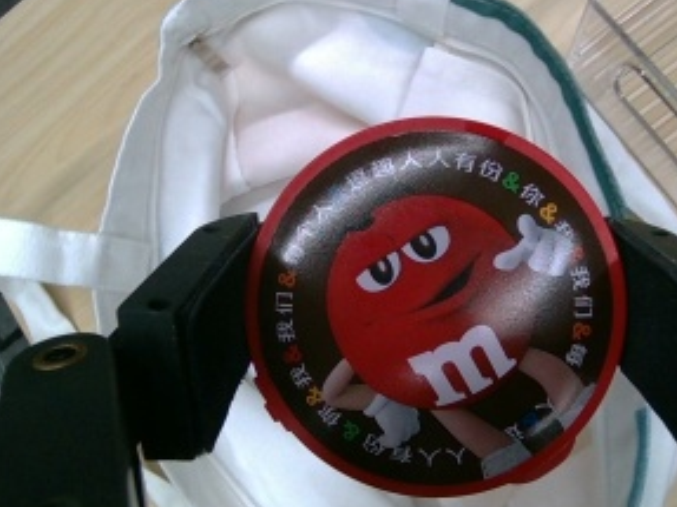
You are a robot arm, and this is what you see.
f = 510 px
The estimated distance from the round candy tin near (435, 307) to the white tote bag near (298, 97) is 23 cm.
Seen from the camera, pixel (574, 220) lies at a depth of 8 cm.
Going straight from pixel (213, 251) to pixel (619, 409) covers 16 cm.
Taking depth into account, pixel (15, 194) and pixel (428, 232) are 36 cm apart.
